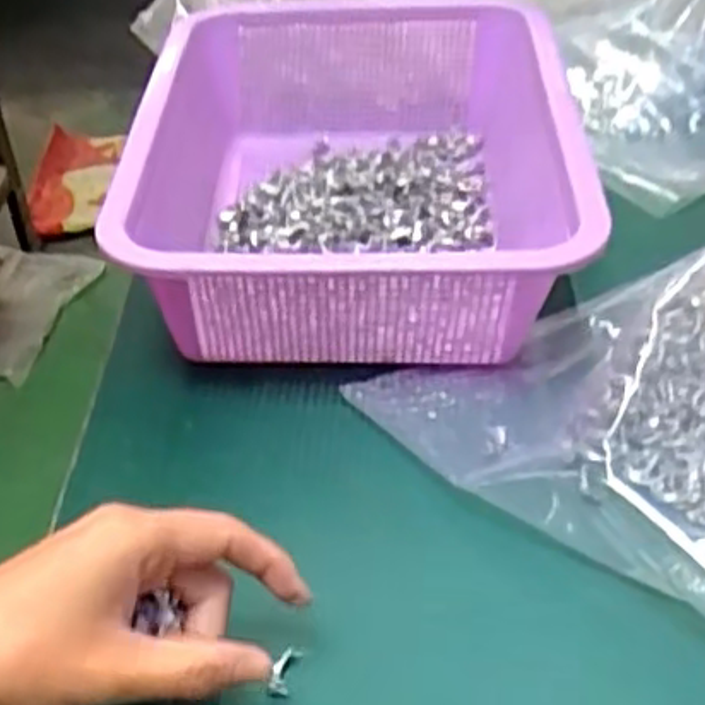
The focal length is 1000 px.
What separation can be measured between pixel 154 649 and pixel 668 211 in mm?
435

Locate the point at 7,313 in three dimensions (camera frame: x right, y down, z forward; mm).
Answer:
(-597, -67, 1706)

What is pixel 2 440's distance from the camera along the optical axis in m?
1.53

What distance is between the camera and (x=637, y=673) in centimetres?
36.3

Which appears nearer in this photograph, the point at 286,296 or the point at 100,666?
the point at 100,666

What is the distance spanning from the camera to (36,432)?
5.097 feet

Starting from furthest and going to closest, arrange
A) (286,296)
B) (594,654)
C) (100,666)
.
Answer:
1. (286,296)
2. (594,654)
3. (100,666)

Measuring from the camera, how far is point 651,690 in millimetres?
357

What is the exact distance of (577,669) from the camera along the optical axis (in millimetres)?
362

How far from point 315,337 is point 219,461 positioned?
91mm

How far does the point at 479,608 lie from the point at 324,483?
0.10 meters

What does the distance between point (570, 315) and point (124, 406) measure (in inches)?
8.85

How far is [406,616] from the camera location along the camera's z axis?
14.85 inches

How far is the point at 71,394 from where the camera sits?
1.59m

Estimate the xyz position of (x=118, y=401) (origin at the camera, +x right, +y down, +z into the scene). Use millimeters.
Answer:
(-112, 23, 474)

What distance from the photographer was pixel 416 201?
586mm

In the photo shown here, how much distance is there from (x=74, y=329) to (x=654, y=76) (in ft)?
3.92

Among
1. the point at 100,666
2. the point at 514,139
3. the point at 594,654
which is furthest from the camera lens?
the point at 514,139

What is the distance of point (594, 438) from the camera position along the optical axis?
448 mm

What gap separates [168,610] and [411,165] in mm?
365

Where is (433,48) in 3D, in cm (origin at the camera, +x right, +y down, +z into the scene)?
(4.6, -18.0, 65.0)

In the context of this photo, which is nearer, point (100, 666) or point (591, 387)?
point (100, 666)

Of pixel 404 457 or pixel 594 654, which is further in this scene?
pixel 404 457
